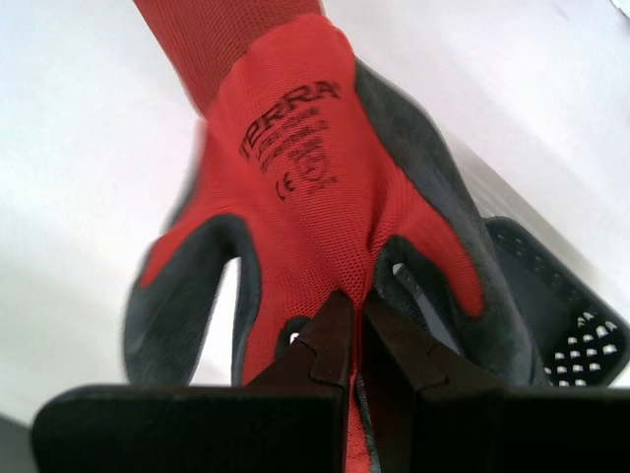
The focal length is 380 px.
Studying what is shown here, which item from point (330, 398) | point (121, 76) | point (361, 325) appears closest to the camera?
point (330, 398)

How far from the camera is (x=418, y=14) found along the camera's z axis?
0.905ft

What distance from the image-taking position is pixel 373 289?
10.2 cm

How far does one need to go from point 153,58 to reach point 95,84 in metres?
0.04

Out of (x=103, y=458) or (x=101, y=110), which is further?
(x=101, y=110)

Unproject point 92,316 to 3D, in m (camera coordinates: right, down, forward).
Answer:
(-0.175, 0.060, 0.289)

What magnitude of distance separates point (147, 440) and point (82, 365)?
33.3cm

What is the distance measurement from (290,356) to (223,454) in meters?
0.03

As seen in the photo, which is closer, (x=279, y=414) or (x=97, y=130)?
(x=279, y=414)

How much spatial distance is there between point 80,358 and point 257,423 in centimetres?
33.8

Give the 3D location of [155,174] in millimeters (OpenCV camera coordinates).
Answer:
(-118, -45, 271)

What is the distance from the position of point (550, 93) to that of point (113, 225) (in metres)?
0.35

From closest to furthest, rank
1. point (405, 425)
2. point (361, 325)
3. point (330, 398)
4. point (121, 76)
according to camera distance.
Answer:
point (330, 398), point (405, 425), point (361, 325), point (121, 76)

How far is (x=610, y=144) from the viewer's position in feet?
1.07

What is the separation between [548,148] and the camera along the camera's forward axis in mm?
319

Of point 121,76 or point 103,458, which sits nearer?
point 103,458

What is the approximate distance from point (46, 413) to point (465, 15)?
1.097 ft

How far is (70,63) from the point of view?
246 millimetres

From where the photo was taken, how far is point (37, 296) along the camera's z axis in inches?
11.06

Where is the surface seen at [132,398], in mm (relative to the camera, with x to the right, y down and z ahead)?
(-17, 14, 34)

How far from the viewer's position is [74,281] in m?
0.28

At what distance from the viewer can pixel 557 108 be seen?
12.27 inches

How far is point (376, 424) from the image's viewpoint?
3.19 inches
